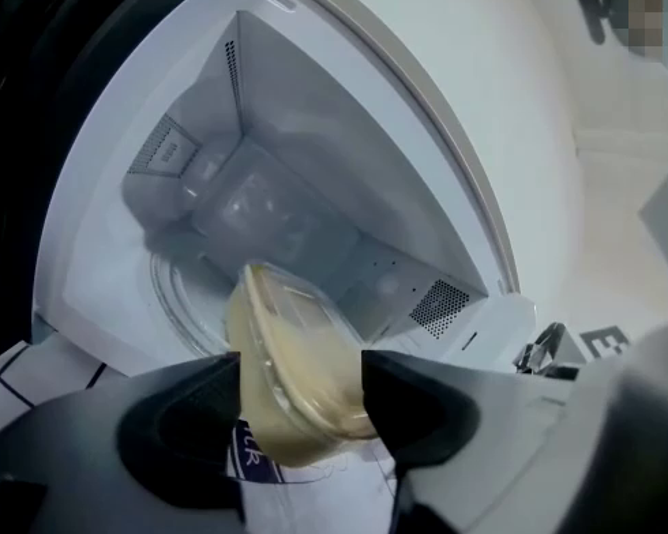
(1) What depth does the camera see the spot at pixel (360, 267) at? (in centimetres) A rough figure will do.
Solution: The camera is 36 centimetres from the spot at pixel (360, 267).
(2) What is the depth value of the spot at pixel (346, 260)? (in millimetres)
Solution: I'd say 400 millimetres.
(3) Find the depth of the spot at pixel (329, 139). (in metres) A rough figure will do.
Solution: Approximately 0.14 metres.
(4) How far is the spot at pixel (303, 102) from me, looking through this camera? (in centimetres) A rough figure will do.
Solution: The camera is 11 centimetres from the spot at pixel (303, 102).
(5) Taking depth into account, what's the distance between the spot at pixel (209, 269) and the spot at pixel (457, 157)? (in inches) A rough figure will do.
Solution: Roughly 10 inches in a straight line.
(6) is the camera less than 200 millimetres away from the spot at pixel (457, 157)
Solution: Yes
